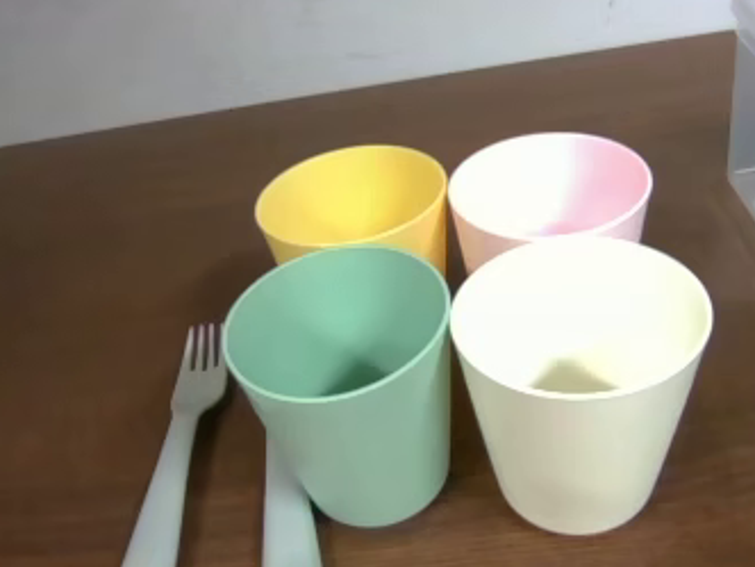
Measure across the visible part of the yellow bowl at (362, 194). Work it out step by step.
True size ~ 7.9 cm
Edges: (258, 199), (444, 212)
Size in the image = sqrt((444 - 258)**2 + (212 - 199)**2) = 186 px
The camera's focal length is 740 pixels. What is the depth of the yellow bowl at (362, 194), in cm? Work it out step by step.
Depth = focal length * true size / size in the image = 740 * 7.9 / 186 = 31.4 cm
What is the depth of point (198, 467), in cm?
31.7
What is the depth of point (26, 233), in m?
0.499
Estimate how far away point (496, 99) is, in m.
0.533
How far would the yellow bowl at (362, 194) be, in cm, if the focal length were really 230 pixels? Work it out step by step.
Depth = focal length * true size / size in the image = 230 * 7.9 / 186 = 9.8 cm
